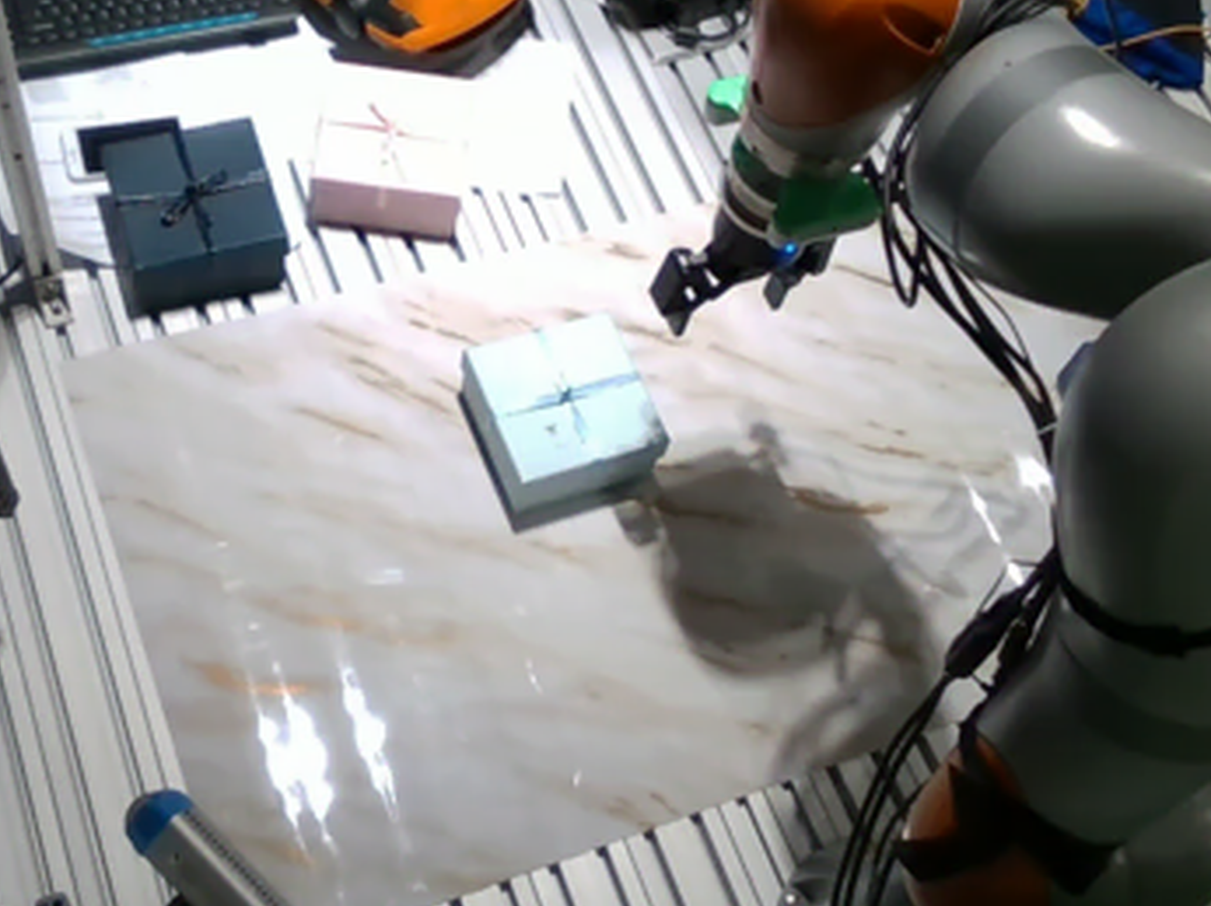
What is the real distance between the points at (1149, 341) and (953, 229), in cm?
18.1
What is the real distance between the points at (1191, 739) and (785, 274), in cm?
54.9
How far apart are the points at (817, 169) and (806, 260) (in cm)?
21.5
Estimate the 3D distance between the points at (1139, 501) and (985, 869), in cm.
30.1
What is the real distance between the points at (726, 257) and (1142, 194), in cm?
45.0
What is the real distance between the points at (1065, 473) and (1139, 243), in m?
0.142
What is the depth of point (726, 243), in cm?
122.2
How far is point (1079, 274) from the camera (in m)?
0.846
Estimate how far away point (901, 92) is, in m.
1.014
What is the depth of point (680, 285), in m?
1.249
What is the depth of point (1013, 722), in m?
0.927
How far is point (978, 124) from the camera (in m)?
0.859
